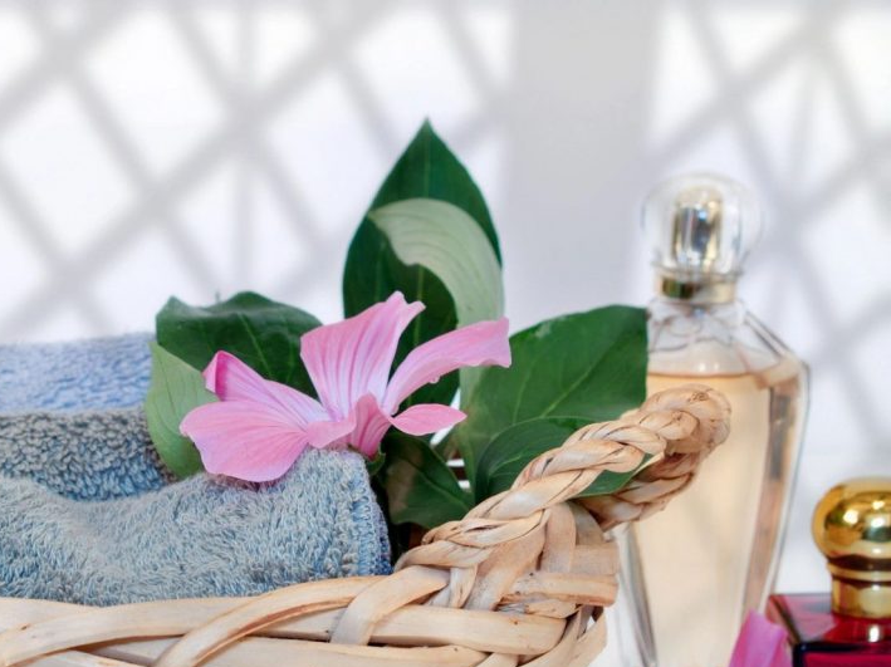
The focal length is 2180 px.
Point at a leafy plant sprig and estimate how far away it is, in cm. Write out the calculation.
Location: (451, 292)
Endpoints: (157, 330), (644, 362)
Span in pixels = sqrt((644 - 157)^2 + (362 - 330)^2) = 488 px
True span: about 11.5 cm
Distance = focal length * true span / span in pixels = 2180 * 11.5 / 488 = 51.4 cm
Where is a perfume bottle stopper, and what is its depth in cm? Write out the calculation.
Location: (700, 234)
Endpoints: (693, 300), (708, 173)
Span in pixels = sqrt((708 - 693)^2 + (300 - 173)^2) = 128 px
True span: about 3.4 cm
Distance = focal length * true span / span in pixels = 2180 * 3.4 / 128 = 57.9 cm
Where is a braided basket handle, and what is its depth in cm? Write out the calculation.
Location: (586, 460)
Endpoints: (401, 563), (728, 411)
Span in pixels = sqrt((728 - 401)^2 + (563 - 411)^2) = 361 px
True span: about 7.3 cm
Distance = focal length * true span / span in pixels = 2180 * 7.3 / 361 = 44.1 cm
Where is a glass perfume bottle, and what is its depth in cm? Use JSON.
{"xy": [743, 475], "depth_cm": 57.5}
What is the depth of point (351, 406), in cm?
48.0
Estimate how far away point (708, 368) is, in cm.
58.0
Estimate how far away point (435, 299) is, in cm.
52.6
